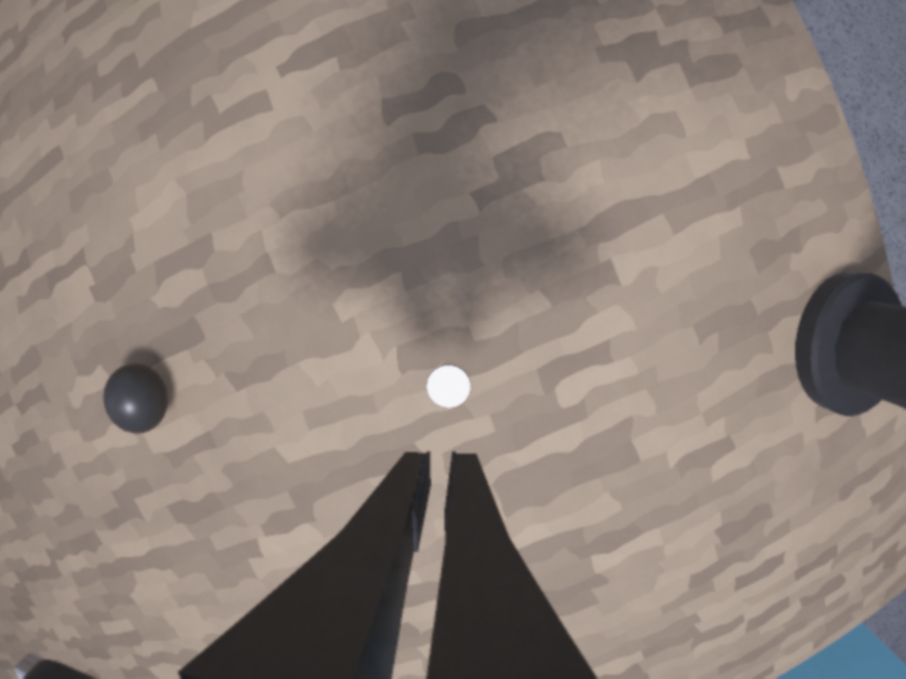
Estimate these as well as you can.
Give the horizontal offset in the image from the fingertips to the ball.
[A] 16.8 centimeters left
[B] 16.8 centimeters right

[A]

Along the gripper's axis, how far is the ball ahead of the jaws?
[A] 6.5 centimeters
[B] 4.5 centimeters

[A]

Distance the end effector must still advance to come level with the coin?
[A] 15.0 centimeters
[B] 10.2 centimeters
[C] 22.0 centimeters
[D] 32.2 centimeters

[B]

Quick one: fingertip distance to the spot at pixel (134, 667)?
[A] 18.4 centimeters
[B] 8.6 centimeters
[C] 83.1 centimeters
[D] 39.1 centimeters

[D]

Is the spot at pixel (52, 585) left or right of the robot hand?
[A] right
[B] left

[B]

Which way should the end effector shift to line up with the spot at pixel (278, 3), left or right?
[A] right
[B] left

[B]

